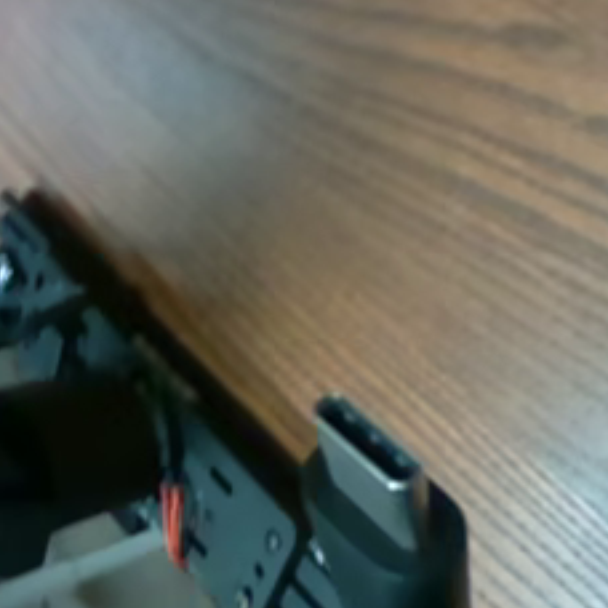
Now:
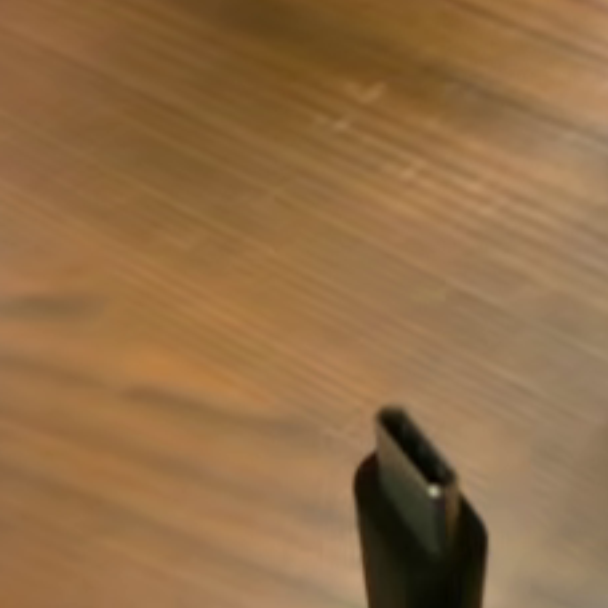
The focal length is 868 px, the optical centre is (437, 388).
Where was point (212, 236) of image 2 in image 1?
out of view
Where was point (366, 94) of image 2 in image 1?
out of view
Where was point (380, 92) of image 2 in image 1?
out of view
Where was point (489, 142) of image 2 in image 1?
out of view
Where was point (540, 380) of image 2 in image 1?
out of view
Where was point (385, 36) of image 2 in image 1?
out of view
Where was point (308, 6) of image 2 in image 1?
out of view
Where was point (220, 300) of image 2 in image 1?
out of view
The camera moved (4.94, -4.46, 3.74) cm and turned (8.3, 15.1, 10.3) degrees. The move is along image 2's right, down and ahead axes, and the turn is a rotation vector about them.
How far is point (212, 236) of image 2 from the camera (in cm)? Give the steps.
Same point in image 1: out of view, so can't triangulate
Depth by eye ~ 21.6 cm
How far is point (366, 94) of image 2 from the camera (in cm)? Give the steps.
Same point in image 1: out of view, so can't triangulate
Depth by eye ~ 19.5 cm
